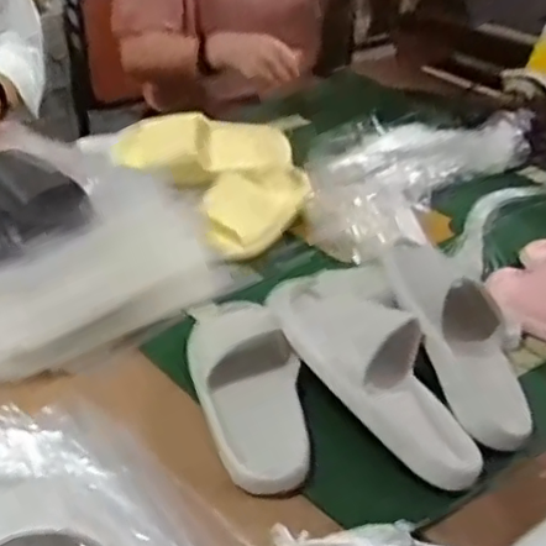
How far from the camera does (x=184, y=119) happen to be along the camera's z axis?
1.142 meters

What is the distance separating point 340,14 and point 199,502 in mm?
1935

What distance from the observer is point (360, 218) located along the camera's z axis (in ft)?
3.485

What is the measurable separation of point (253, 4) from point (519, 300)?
0.936m

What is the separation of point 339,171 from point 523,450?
62.4 cm

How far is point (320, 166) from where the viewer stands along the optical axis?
1.322 m

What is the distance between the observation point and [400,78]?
1.994 m

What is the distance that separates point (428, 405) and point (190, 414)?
0.802ft

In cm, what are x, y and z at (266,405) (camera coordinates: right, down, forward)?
(-0.7, 13.9, 75.3)

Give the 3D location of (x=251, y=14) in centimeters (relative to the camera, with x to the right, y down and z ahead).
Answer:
(-6.1, -52.1, 168.0)

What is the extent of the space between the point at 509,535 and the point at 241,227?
57.0 cm

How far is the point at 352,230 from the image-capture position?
106.0cm

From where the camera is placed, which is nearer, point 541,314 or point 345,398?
point 345,398

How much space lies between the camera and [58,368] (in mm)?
790

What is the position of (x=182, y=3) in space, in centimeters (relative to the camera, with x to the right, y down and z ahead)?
(-20.2, -54.4, 165.2)

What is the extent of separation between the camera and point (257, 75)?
153.1 centimetres

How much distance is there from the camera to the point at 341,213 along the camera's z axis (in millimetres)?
1095

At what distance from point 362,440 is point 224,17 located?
1185 millimetres

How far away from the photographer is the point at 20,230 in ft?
2.958
